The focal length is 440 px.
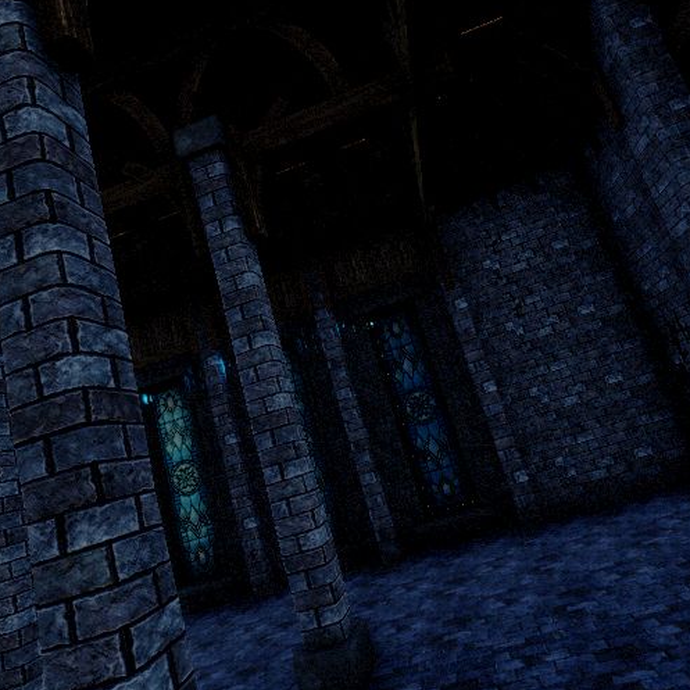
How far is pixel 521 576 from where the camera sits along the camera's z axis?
20.8ft

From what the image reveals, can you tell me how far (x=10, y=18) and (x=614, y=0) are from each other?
26.5 ft

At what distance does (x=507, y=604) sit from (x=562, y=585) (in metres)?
0.80

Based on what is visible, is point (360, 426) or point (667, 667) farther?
point (360, 426)

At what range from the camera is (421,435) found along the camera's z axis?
9985mm

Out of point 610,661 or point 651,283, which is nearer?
point 610,661

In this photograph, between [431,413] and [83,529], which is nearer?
[83,529]

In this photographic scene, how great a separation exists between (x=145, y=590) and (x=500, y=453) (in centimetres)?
805

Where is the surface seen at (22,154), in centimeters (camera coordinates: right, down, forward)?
(-191, -113, 281)

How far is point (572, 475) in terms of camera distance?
8.73m

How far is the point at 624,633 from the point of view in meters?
4.13

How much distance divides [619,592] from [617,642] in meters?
1.12

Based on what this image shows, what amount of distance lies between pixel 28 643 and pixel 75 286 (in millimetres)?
5551

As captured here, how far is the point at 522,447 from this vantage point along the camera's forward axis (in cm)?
904

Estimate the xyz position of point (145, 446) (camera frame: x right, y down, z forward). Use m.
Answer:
(-1.20, 0.62, 2.74)

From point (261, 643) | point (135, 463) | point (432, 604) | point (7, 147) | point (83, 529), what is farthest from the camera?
point (261, 643)

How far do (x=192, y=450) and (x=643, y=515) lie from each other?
975 centimetres

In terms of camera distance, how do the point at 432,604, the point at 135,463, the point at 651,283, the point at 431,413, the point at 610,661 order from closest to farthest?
the point at 135,463, the point at 610,661, the point at 432,604, the point at 651,283, the point at 431,413

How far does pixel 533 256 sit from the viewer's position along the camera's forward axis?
31.8 feet

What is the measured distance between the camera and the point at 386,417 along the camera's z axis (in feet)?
32.8

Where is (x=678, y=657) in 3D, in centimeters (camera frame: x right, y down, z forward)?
(286, 268, 355)

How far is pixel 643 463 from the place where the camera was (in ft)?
27.8

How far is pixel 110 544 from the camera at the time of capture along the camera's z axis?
7.43 ft
